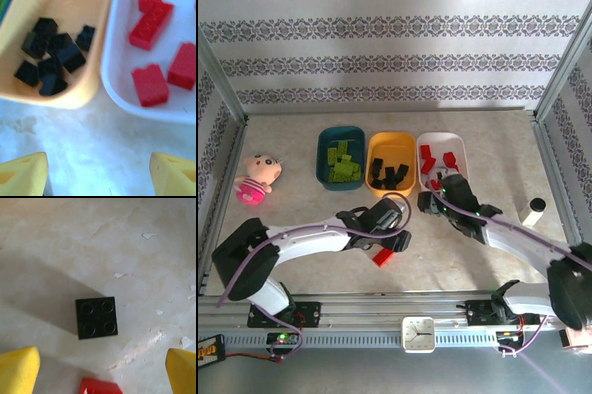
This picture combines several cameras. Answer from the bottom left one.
Q: In the direction the fingers point, how far is the black brick at <96, 317> ahead of the jaws? Roughly is fine.
A: About 4 centimetres.
